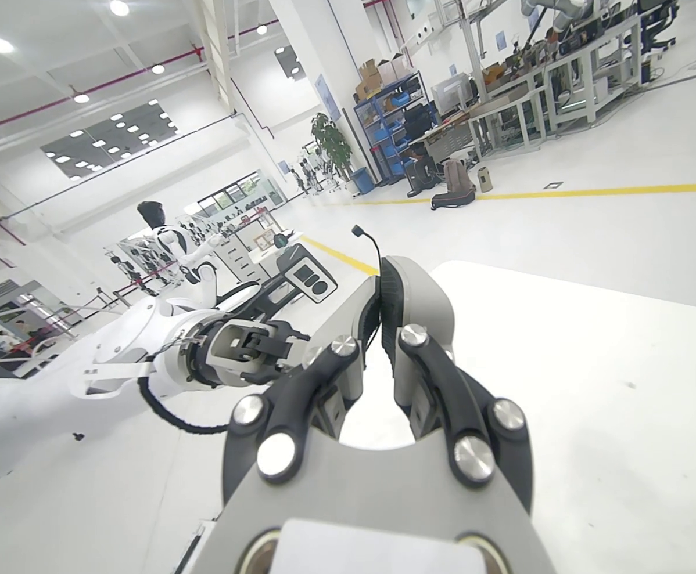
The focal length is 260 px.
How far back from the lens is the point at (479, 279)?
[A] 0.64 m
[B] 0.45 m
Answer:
[A] 0.64 m
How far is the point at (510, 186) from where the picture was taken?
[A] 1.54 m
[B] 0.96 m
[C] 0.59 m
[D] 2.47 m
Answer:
[D] 2.47 m
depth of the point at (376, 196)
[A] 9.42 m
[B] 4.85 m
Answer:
[B] 4.85 m
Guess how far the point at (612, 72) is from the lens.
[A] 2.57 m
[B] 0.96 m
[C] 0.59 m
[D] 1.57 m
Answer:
[A] 2.57 m
